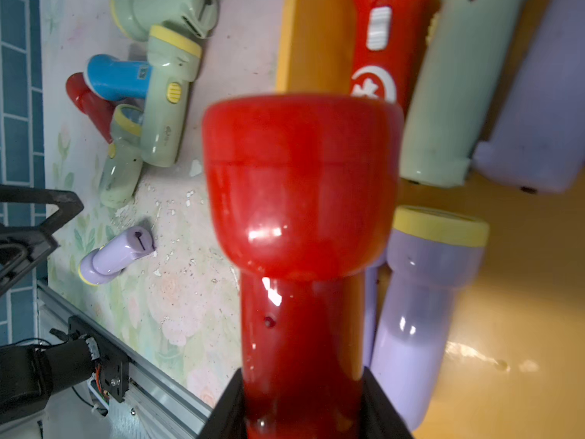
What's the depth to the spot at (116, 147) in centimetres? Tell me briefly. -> 30.6 cm from the camera.
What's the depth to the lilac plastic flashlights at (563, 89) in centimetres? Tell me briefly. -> 10.5 cm from the camera.
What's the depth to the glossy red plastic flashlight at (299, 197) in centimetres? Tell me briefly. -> 5.5 cm from the camera.
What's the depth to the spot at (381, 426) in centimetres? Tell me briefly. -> 6.6 cm from the camera.
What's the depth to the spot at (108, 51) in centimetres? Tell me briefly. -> 39.6 cm from the camera.
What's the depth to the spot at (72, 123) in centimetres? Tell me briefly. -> 47.2 cm from the camera.
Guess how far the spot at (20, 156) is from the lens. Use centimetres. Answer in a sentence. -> I'd say 55.5 cm.
